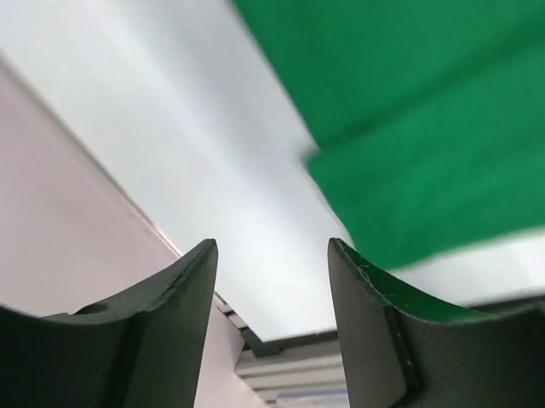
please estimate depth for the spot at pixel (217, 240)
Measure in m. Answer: 0.308 m
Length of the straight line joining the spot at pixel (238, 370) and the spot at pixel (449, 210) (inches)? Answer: 13.4 in
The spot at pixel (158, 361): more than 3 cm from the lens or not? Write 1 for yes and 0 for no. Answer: 1
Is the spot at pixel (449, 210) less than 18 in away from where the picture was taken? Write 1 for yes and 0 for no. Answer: 1
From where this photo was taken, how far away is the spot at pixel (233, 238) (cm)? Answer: 30.0 cm
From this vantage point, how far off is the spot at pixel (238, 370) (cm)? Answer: 43.3 cm
